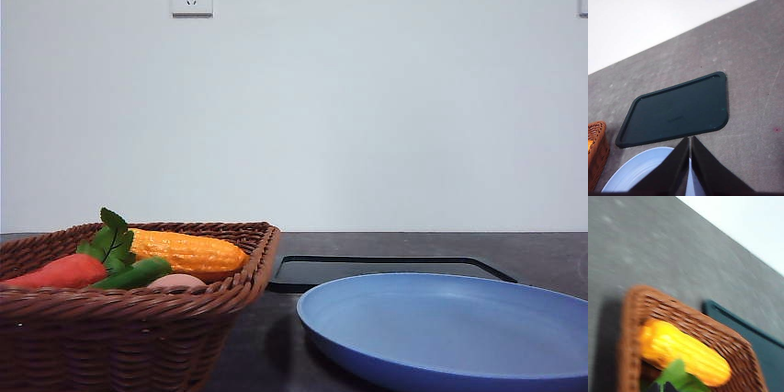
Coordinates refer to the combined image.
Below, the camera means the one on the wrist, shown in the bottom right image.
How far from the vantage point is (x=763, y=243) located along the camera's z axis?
2.972 ft

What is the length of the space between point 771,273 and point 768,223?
6.12 inches

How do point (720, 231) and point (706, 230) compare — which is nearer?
point (706, 230)

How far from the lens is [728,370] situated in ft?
1.172

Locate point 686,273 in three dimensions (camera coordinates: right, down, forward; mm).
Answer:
(0, -36, 549)

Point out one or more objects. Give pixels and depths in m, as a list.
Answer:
- basket (744, 390): 0.363 m

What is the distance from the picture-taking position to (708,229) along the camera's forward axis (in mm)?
791

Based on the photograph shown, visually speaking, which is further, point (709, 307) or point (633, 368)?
point (709, 307)

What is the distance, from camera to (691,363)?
1.025ft

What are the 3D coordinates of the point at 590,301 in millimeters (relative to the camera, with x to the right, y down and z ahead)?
(-110, 8, 342)

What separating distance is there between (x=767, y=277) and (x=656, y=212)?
402 millimetres

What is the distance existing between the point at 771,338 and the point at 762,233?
14.77 inches

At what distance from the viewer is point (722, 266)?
69.5cm

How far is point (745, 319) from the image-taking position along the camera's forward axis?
599 millimetres

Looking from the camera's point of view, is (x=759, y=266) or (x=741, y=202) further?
(x=759, y=266)

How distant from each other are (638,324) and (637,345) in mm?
23

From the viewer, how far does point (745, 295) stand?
0.679 meters

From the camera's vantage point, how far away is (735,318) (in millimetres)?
559
